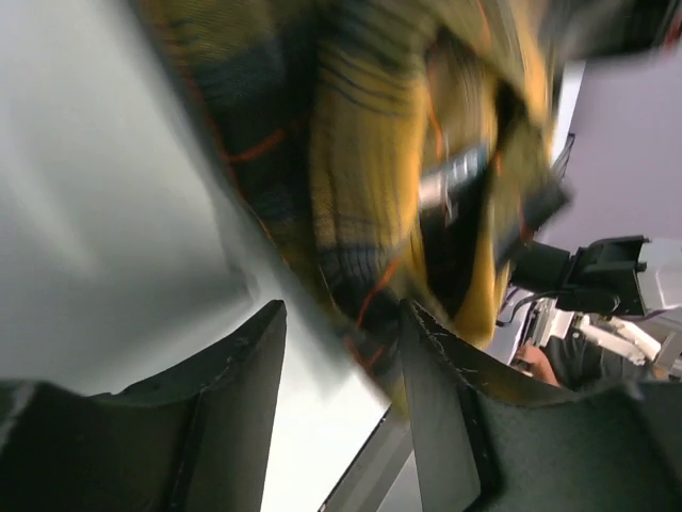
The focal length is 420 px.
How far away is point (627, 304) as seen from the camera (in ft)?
1.43

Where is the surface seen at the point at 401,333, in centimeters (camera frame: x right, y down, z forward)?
(2.0, 2.7, 14.3)

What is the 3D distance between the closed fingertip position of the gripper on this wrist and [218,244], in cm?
4.7

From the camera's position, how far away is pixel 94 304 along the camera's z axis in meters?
0.10

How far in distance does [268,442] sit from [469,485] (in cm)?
6.6

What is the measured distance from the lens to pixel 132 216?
0.339 ft

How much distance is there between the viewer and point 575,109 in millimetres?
678

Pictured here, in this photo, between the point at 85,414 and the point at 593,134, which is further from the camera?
the point at 593,134

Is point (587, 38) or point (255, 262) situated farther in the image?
point (587, 38)

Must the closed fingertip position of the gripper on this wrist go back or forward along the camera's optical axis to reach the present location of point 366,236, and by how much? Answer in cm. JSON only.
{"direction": "back", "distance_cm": 2.2}

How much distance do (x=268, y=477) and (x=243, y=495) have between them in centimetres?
12.9

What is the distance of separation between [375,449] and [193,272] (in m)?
0.26

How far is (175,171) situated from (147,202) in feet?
0.04

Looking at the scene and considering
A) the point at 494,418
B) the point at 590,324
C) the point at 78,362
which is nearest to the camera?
the point at 494,418

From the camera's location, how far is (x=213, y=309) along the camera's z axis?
137mm

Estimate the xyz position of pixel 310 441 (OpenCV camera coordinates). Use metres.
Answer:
(-0.019, 0.105, 0.231)

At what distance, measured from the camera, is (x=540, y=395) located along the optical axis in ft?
0.21

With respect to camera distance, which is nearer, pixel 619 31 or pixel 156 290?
pixel 156 290

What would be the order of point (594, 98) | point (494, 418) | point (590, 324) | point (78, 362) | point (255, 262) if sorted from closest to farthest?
point (494, 418)
point (78, 362)
point (255, 262)
point (594, 98)
point (590, 324)

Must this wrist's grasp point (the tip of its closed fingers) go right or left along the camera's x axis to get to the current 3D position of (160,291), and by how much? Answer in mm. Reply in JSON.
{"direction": "left", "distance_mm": 50}

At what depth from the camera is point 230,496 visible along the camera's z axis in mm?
81

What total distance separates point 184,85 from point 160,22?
0.01 m

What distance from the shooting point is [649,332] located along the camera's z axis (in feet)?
3.99

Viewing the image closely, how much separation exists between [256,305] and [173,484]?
9.5 cm

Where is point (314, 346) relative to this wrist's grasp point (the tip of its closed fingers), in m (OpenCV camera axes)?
(-0.012, 0.027, 0.051)

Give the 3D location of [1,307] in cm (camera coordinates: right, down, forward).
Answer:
(-7.2, 1.1, 8.6)

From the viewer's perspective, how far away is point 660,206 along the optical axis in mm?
682
